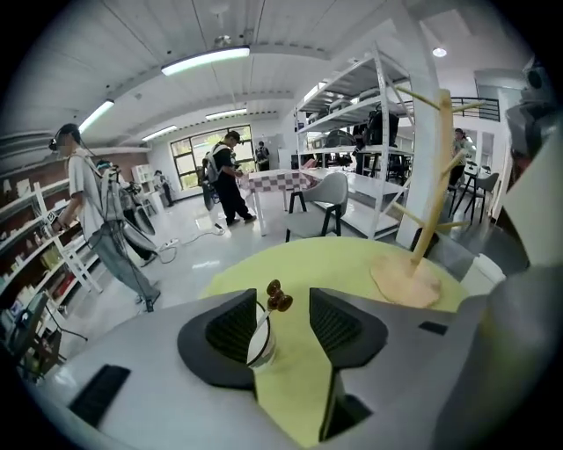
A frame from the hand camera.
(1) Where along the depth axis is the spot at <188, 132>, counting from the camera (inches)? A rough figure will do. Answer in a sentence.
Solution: The camera is separated from the spot at <188, 132> by 149 in.
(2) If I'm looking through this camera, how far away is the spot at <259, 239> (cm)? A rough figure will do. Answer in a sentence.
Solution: In this image, the depth of the spot at <259, 239> is roughly 175 cm.
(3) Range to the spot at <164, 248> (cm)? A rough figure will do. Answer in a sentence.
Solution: The estimated depth of the spot at <164, 248> from the camera is 165 cm.
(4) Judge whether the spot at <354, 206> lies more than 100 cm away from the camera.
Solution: yes
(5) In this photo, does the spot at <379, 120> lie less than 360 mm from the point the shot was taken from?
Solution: no
